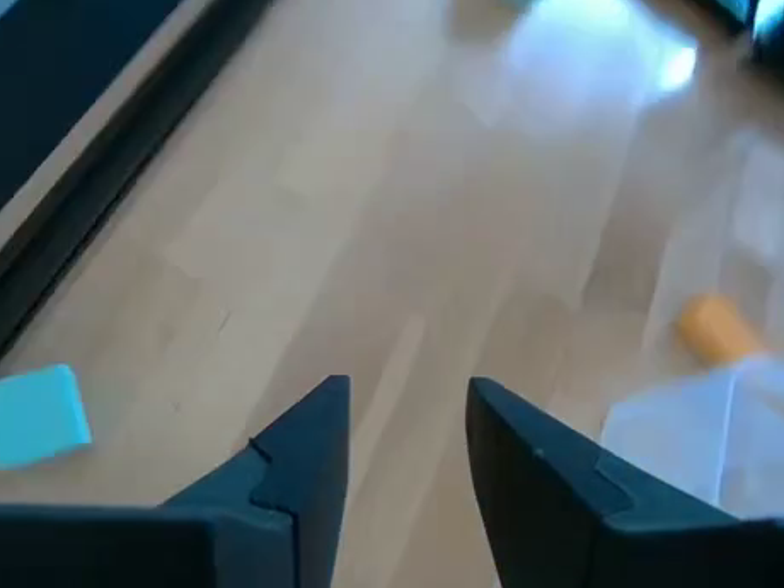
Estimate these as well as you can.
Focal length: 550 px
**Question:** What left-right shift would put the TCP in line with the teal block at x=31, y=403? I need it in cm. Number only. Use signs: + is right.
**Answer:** -13.2

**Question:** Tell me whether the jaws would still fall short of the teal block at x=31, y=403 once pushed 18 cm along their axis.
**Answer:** Nope

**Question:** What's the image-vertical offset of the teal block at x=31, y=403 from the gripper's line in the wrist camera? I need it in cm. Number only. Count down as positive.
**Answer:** 4.7

